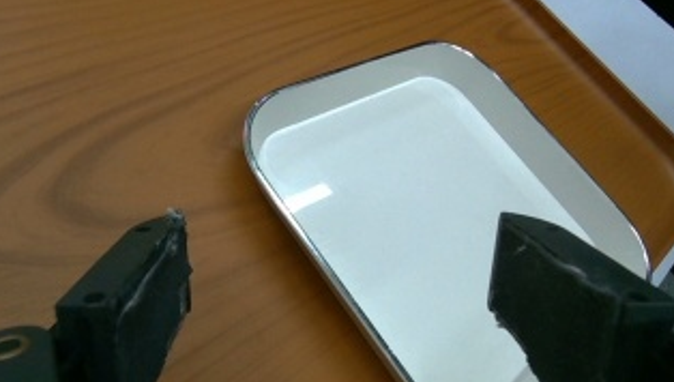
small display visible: nope
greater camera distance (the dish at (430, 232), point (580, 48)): point (580, 48)
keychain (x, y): keychain not found
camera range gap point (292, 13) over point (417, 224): 41 millimetres
